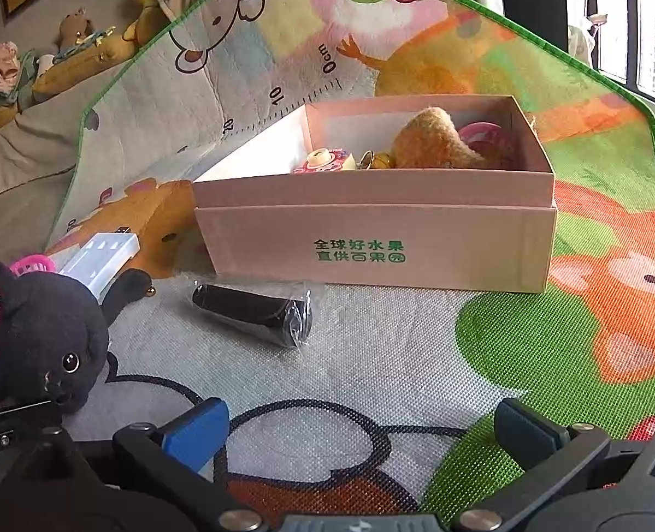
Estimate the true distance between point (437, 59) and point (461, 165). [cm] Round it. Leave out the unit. 29
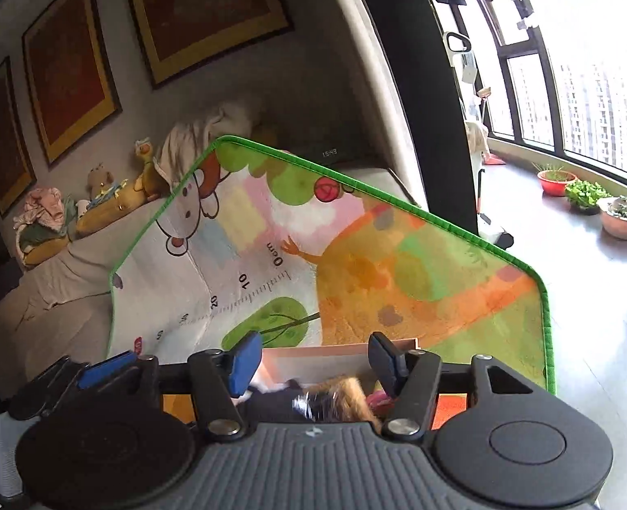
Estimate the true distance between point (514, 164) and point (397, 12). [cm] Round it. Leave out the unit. 239
